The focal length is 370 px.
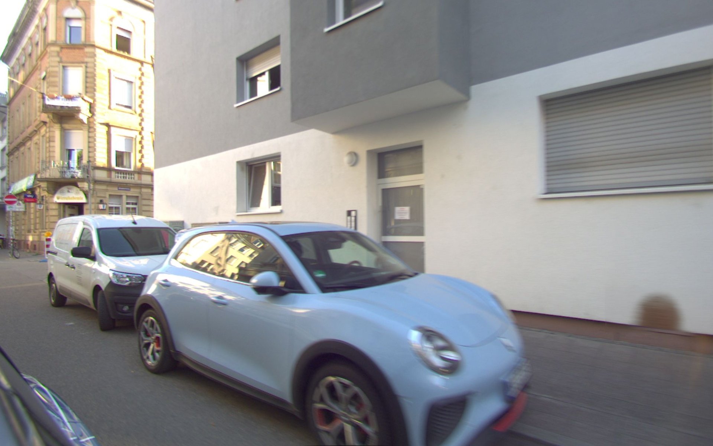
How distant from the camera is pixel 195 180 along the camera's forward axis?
425 inches

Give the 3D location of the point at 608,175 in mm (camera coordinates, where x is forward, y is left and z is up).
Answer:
(4629, -3212, 560)

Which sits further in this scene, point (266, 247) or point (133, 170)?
point (133, 170)

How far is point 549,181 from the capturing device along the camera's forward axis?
506cm

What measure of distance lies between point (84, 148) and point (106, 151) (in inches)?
43.6

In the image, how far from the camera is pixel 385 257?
137 inches

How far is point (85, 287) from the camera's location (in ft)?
18.9

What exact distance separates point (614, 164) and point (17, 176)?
130 ft

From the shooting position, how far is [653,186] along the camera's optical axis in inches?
172

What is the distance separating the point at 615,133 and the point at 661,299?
6.46 ft

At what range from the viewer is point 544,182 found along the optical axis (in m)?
4.97

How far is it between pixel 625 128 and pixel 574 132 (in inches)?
21.5

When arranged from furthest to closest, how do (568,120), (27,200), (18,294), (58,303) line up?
1. (27,200)
2. (18,294)
3. (58,303)
4. (568,120)

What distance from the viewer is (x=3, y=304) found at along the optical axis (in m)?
7.55

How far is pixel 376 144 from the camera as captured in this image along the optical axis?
6.56 metres

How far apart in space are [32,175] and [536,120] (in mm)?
32284

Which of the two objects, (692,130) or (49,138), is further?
(49,138)

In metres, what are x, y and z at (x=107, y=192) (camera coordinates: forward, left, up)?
(23.48, 15.41, 1.81)

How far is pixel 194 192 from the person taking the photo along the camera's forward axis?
1084cm

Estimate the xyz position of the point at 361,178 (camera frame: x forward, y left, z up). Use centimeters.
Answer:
(684, -20, 78)

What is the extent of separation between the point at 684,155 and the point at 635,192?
0.66 meters

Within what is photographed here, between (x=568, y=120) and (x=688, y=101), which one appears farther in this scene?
(x=568, y=120)

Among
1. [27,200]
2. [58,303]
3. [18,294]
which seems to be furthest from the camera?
[27,200]
